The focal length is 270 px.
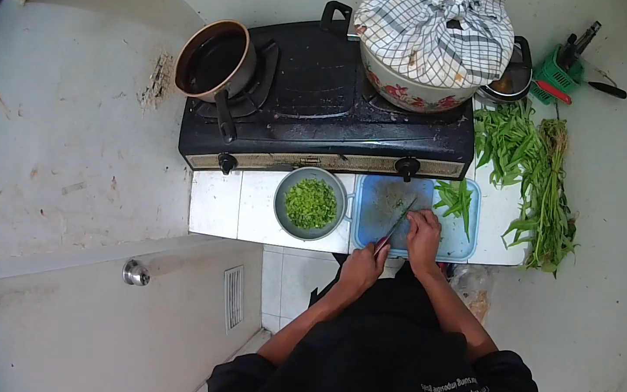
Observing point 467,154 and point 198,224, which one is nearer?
point 467,154

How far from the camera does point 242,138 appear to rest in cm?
58.8

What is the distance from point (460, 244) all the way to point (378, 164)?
0.281 meters

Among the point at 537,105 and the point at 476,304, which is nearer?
the point at 537,105

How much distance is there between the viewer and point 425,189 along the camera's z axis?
1.935 feet

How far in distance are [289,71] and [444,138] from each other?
0.373 m

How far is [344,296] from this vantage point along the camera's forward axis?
0.479 meters

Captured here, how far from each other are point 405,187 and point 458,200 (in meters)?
0.137

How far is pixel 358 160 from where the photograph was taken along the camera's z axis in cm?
56.7

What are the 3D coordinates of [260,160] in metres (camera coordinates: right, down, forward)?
(-0.126, -0.084, 0.619)

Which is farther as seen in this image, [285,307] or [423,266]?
[285,307]

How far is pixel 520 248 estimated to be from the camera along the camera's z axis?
0.539 metres

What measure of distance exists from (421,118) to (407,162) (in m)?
0.097

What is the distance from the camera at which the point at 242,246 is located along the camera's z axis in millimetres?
1323

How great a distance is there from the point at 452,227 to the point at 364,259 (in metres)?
0.243

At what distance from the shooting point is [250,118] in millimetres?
580

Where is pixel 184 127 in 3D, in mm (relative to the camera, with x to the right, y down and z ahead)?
(-339, -177, 626)

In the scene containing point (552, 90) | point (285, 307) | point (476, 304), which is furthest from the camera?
point (285, 307)

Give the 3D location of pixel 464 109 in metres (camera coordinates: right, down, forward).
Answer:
(0.316, -0.194, 0.490)

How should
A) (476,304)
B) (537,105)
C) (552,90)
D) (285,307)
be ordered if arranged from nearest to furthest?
(552,90)
(537,105)
(476,304)
(285,307)

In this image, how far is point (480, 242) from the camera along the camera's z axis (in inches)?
22.54

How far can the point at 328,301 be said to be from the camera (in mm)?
474

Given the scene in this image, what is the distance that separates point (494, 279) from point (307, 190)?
0.844 metres
